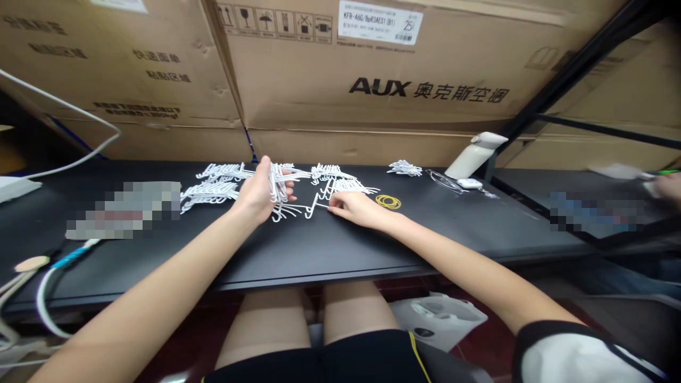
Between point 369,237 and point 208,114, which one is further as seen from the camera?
point 208,114

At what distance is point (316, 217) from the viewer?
0.323 metres

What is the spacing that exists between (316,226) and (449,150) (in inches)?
20.14

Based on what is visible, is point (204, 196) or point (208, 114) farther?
point (208, 114)

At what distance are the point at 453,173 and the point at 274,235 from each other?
55.7 centimetres

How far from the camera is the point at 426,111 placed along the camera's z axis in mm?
414

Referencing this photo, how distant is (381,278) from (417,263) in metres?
0.293

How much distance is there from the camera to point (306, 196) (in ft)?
1.259

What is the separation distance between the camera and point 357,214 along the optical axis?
0.272 meters

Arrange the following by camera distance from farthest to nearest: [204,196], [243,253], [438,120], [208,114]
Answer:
[438,120] → [208,114] → [204,196] → [243,253]

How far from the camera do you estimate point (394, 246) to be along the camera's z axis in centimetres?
29.4

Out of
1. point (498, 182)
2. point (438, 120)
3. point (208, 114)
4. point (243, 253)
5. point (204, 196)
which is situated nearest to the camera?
point (243, 253)

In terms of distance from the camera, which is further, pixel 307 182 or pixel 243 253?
pixel 307 182

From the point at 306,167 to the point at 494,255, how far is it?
0.527 metres

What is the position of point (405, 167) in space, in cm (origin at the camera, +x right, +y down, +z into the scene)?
(19.3, -9.8, 49.1)

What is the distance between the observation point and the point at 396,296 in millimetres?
756

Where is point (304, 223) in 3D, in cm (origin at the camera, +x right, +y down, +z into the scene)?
(-6.7, 7.7, 31.4)

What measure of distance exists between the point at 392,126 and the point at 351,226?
357 mm

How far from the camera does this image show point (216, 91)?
33.6 centimetres

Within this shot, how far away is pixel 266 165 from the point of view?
25.0cm

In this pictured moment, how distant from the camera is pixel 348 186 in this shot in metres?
0.382

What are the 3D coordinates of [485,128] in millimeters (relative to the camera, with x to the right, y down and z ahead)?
(412, -239, 473)

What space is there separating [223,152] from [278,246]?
37.6 cm
